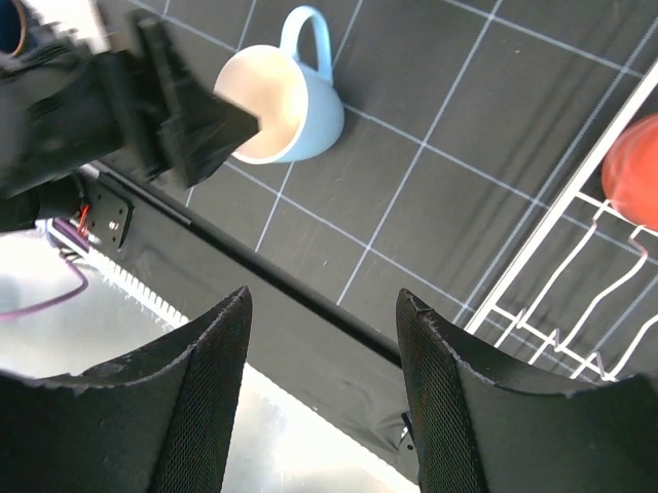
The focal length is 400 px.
| far object the point at 309,462 vs the point at 38,353 | The point at 38,353. |
| depth to the point at 344,347 | 420 mm. |
| far object the point at 534,262 vs the point at 604,169 | The point at 534,262. |
| the point at 226,72 compared to the point at 629,190, nearer | The point at 629,190. |
| 3D distance between the point at 309,462 and the point at 534,262 | 335 mm. |
